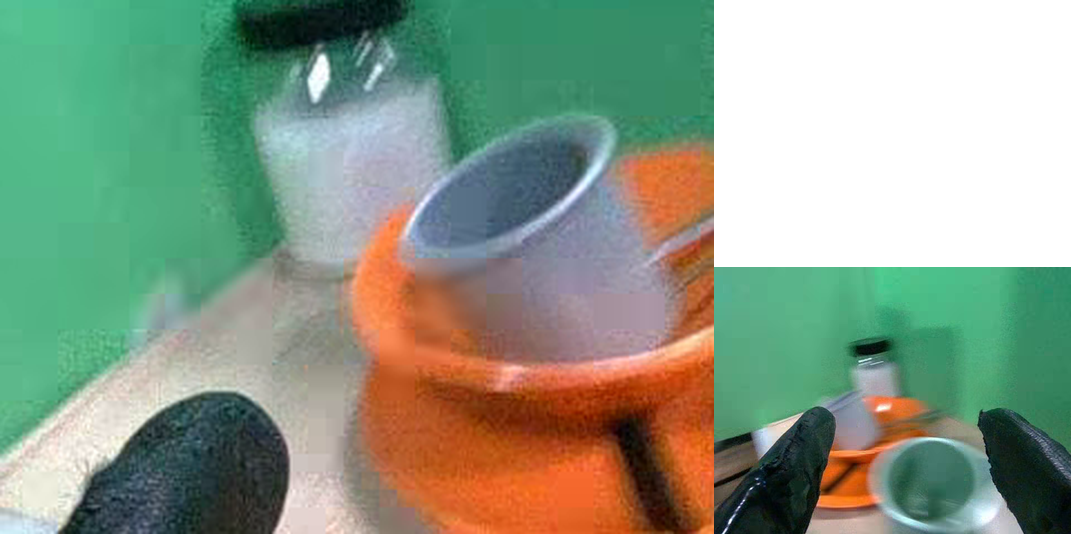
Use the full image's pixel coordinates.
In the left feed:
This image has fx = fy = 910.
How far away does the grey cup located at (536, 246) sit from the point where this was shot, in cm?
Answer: Approximately 30 centimeters.
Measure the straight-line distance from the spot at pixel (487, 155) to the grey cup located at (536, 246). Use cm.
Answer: Approximately 7 centimeters.
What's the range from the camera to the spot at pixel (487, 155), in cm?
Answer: Approximately 36 centimeters.
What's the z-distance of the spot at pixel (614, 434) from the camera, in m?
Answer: Approximately 0.33 meters.
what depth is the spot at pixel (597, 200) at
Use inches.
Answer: Approximately 12 inches.
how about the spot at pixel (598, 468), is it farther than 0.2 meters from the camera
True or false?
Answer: True.
